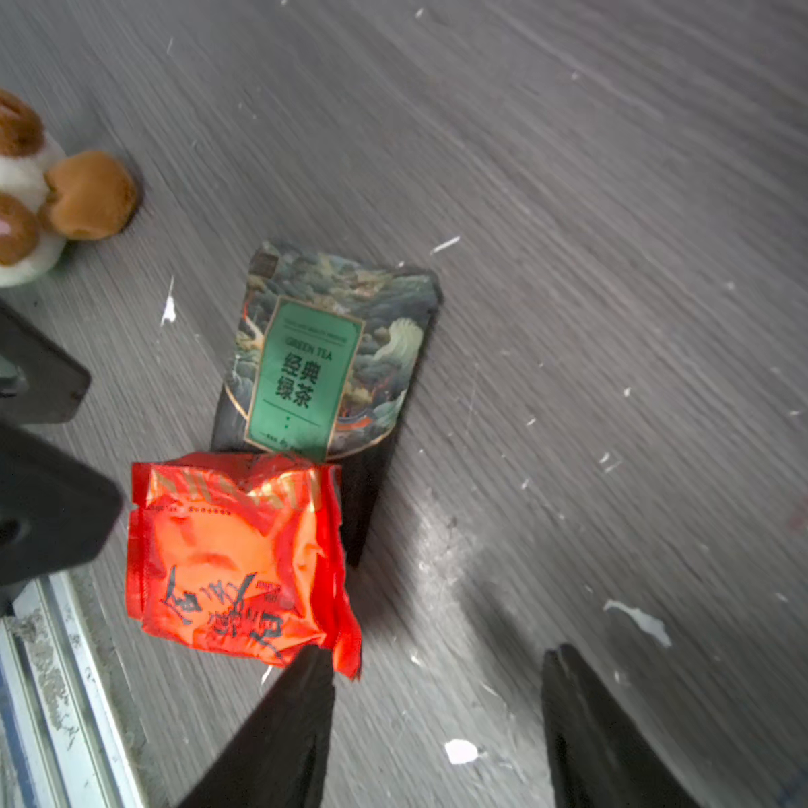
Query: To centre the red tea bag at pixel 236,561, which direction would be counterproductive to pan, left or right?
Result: right
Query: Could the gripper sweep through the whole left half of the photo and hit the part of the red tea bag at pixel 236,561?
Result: yes
